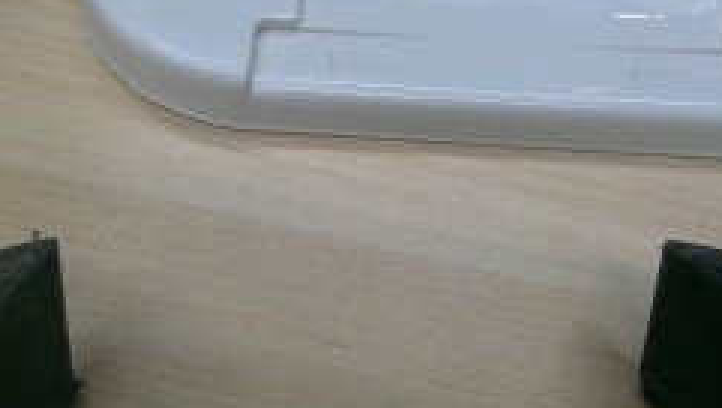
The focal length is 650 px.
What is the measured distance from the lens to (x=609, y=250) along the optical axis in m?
0.113

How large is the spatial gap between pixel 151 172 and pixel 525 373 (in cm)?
7.1

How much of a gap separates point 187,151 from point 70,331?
0.038 m

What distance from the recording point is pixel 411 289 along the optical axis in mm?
107

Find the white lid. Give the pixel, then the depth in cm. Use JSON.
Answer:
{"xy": [501, 1], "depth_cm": 13.3}

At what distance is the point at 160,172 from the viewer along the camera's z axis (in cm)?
11.4

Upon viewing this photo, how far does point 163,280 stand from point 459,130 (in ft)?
0.188

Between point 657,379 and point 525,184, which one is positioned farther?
point 525,184

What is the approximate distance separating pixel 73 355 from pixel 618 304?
0.086m

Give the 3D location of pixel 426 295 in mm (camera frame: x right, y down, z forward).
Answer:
(10, 15, 106)

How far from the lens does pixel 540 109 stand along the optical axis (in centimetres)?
11.5

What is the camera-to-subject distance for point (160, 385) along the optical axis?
95 mm

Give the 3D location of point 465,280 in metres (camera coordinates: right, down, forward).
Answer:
(0.017, 0.013, 0.108)

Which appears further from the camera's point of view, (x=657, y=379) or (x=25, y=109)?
(x=25, y=109)

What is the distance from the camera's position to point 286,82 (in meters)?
0.112

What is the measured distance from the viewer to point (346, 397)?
9.7 centimetres

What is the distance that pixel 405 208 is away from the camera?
4.49 inches
